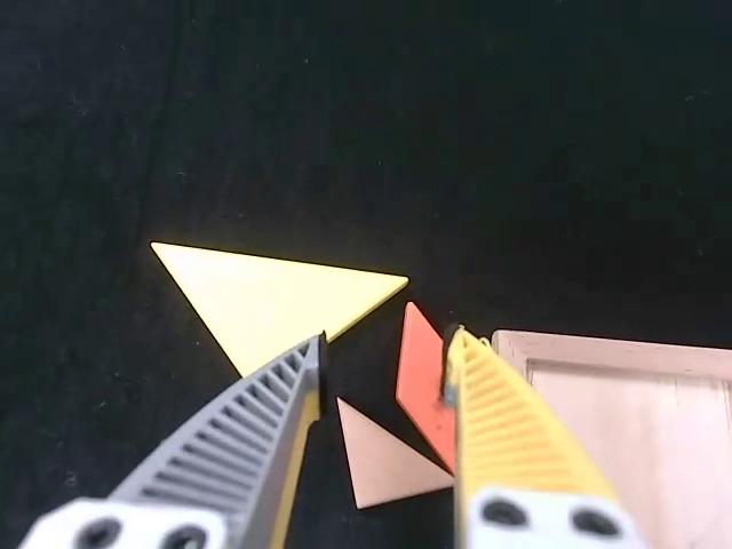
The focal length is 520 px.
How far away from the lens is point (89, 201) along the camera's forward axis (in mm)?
206

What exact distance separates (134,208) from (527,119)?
0.553 ft

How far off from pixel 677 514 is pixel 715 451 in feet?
0.09

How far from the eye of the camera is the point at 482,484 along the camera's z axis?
0.274ft

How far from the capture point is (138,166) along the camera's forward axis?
0.695ft

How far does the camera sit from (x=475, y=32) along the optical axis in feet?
0.79

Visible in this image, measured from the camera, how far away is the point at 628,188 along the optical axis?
218 mm

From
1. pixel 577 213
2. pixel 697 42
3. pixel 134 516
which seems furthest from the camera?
pixel 697 42

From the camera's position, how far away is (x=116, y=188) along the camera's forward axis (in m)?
0.21

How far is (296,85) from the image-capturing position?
0.746 feet

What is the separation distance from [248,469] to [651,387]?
0.533 feet

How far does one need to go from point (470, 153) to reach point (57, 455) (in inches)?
7.56

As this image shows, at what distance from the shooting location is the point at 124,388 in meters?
0.18

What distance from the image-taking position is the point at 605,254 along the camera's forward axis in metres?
0.21

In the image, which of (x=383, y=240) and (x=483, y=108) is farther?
(x=483, y=108)

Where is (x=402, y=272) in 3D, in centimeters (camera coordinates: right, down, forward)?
(1.9, 0.2, 20.3)

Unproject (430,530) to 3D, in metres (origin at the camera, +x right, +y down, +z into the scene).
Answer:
(0.026, 0.087, 0.173)

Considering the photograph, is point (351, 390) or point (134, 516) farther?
point (351, 390)

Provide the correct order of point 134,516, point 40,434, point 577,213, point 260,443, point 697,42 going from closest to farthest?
point 134,516, point 260,443, point 40,434, point 577,213, point 697,42

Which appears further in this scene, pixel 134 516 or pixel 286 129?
pixel 286 129

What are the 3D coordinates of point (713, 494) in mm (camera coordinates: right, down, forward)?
(125, 79, 179)

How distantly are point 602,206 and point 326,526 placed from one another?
0.16 m

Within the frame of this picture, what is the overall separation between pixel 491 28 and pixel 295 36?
0.296 feet
